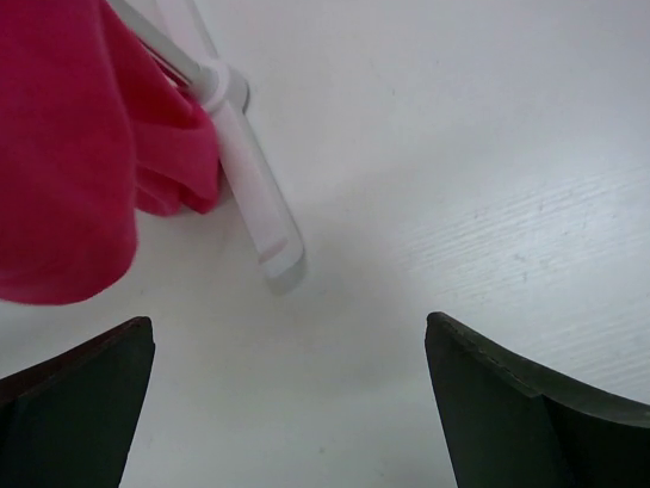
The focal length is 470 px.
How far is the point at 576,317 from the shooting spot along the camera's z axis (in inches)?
11.30

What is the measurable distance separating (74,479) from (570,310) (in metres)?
0.280

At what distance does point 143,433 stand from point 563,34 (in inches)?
17.09

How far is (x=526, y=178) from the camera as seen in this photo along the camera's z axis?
31.8 centimetres

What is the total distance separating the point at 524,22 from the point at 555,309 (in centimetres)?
20.6

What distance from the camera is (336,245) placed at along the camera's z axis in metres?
0.354

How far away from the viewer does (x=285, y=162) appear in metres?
0.389

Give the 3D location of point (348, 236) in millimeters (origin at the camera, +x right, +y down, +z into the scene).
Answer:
(17, -5, 352)

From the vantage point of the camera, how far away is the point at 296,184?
38.0 centimetres

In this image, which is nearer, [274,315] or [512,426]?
[512,426]

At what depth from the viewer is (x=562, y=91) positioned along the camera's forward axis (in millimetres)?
324

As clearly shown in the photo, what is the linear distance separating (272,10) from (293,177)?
17.1 centimetres

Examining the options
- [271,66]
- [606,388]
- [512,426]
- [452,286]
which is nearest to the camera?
[512,426]

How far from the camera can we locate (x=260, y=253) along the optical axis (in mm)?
353

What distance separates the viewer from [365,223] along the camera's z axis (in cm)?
35.0

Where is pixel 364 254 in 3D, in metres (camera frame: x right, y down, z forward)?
(0.028, 0.008, 0.345)

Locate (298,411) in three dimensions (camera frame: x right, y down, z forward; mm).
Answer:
(-19, 119, 332)

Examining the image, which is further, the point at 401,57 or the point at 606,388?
the point at 401,57

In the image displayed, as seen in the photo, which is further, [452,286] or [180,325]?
[180,325]

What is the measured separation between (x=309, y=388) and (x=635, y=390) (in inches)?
7.82

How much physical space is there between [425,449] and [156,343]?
0.756 feet

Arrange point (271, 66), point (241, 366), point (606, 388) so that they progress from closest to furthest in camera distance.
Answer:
point (606, 388) < point (241, 366) < point (271, 66)

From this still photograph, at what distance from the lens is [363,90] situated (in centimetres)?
38.0
